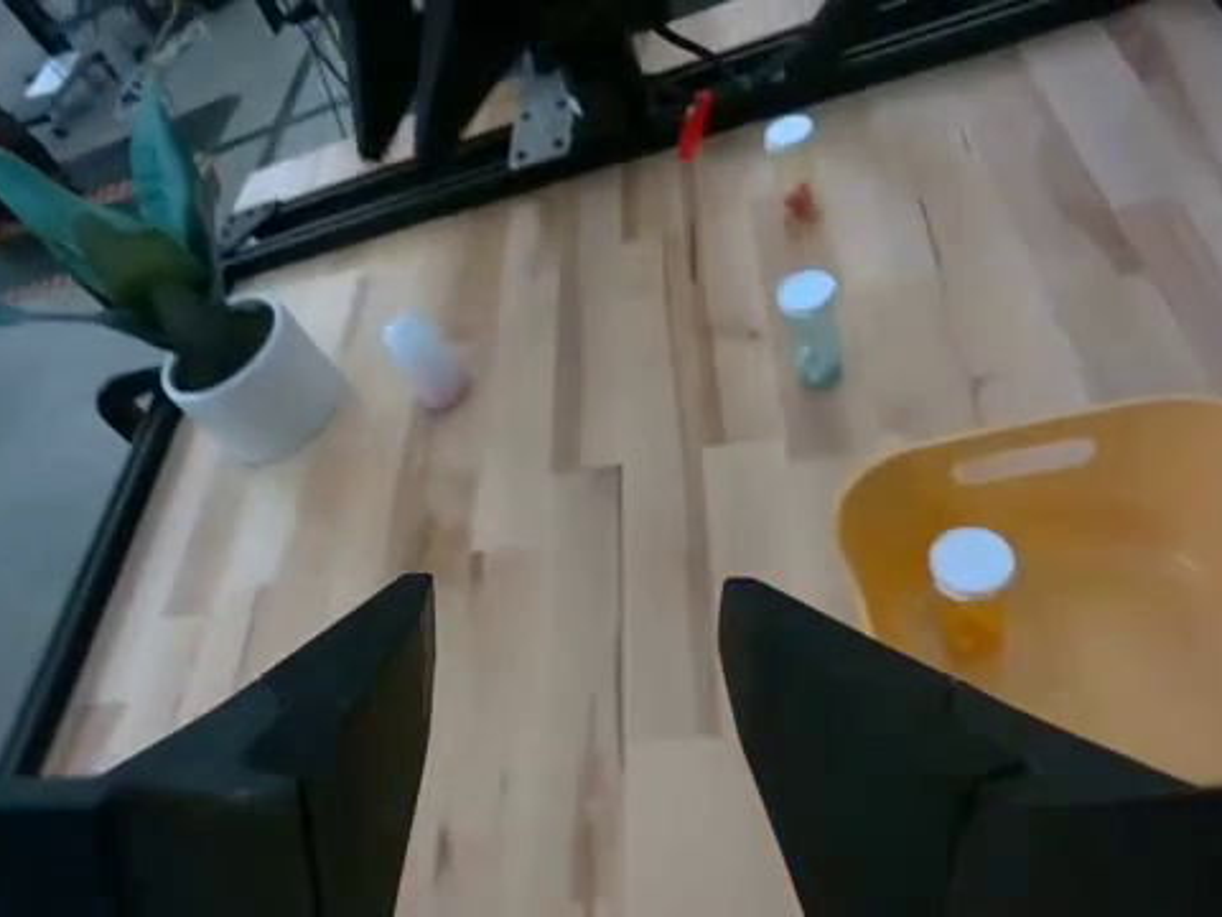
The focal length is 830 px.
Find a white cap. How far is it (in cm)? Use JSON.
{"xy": [971, 556], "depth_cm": 28.8}
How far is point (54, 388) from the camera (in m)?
2.489
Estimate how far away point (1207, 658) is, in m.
0.295
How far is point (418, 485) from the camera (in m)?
0.505
